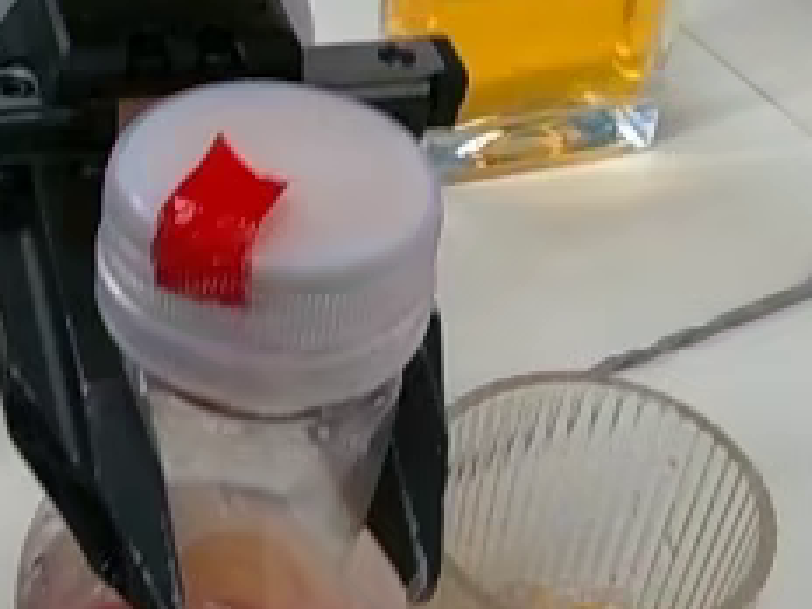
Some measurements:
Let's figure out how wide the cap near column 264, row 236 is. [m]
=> 0.037 metres
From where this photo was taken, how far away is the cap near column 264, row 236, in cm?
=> 14.0 centimetres
